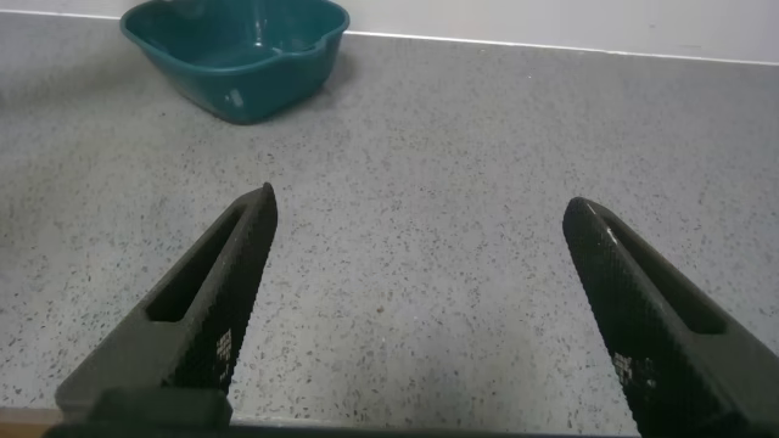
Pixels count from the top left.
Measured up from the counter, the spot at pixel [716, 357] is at 191 mm.
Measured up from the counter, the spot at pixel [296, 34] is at 42 mm.
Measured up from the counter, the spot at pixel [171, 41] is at 56 mm.
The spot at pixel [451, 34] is 18 mm above the counter.
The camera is 256 mm above the counter.
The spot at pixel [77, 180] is 0 mm above the counter.
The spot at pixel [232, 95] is 51 mm above the counter.
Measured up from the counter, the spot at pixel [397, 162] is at 0 mm.
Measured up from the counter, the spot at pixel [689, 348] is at 190 mm.
